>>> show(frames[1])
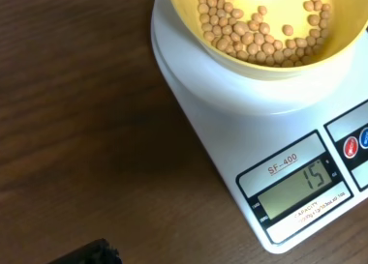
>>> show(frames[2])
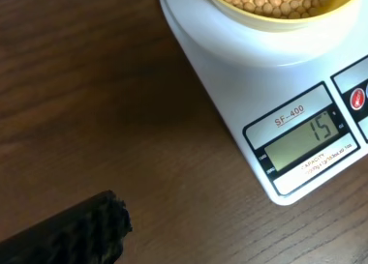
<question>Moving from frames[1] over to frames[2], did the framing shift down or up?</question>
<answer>down</answer>
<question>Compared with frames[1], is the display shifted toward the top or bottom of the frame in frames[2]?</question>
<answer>top</answer>
